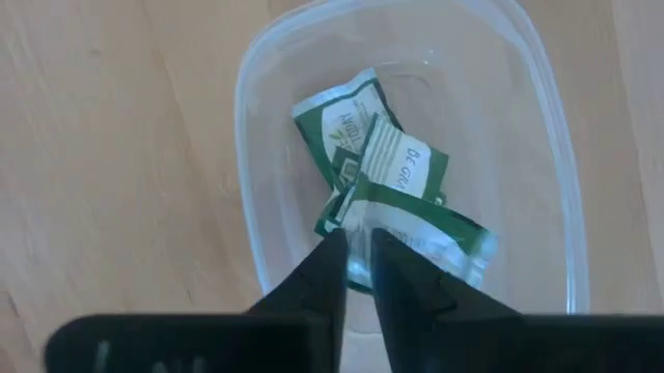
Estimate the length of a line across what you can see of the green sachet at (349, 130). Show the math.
Real span ≈ 3.5 cm
Opposite edges: (310, 150), (390, 111)
Span in pixels = √((390 - 310)² + (150 - 111)²) = 89 px
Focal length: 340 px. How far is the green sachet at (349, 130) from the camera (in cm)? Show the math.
Distance from the camera = focal length · real span / span in pixels = 340 · 3.5 / 89 = 13.4 cm
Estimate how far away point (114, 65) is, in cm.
13.7
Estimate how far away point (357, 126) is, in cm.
13.0
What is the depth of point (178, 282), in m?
0.149
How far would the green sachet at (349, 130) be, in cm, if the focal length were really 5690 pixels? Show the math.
Distance from the camera = focal length · real span / span in pixels = 5690 · 3.5 / 89 = 223.8 cm
